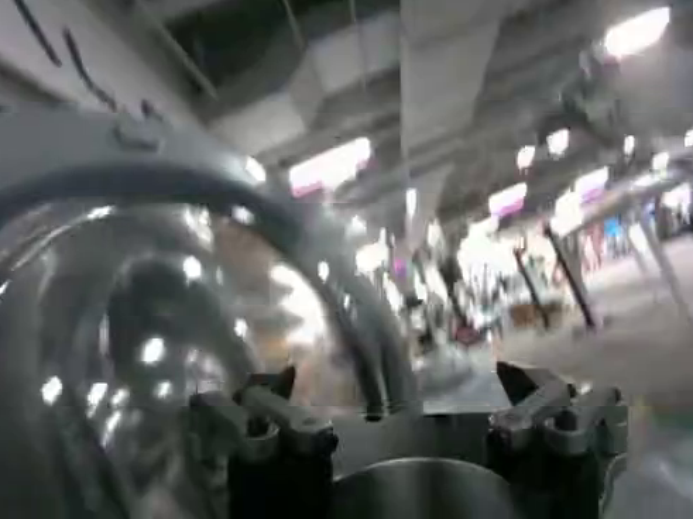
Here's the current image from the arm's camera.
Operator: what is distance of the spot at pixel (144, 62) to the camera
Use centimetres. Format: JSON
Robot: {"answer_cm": 385.3}
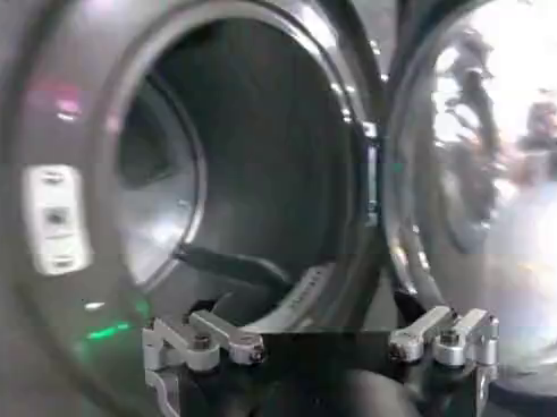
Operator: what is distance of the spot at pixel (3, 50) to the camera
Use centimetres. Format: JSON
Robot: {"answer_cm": 26.8}
